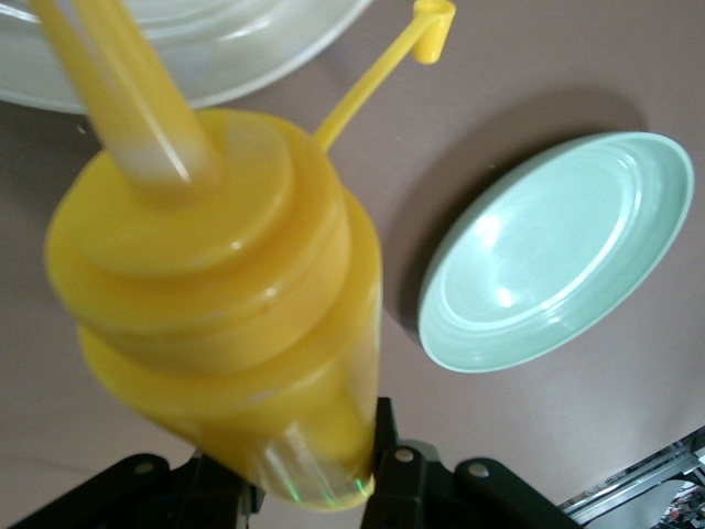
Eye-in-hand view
Check whether the distance from the camera to the bottle at pixel [221, 320] is below 10 cm. Answer yes or no.
yes

Check whether the distance from the camera to the beige plate at pixel [221, 45] is below 30 cm. Answer yes or no.
yes

Check whether the distance from the camera to the spot at pixel [658, 386] is below 150 cm. Answer yes or no.
yes

Check whether the distance from the camera to the spot at pixel [508, 477] is below 20 cm. Answer yes or no.
yes

